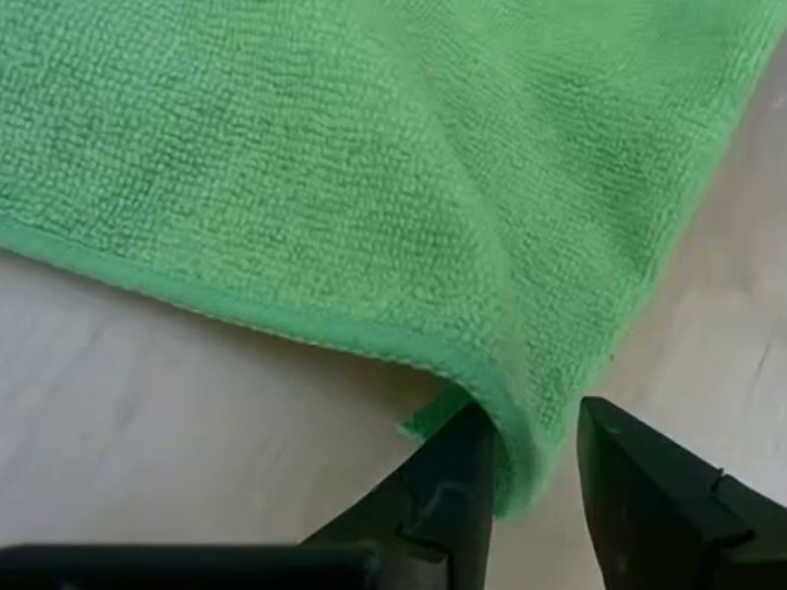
[request] Is the closest approach of the TCP's axis to the green towel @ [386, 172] within 0.03 meters?
[reply] no
[request] How much further along its pointing direction must the tool tip go to reach the level of the green towel?
[reply] ~0.02 meters
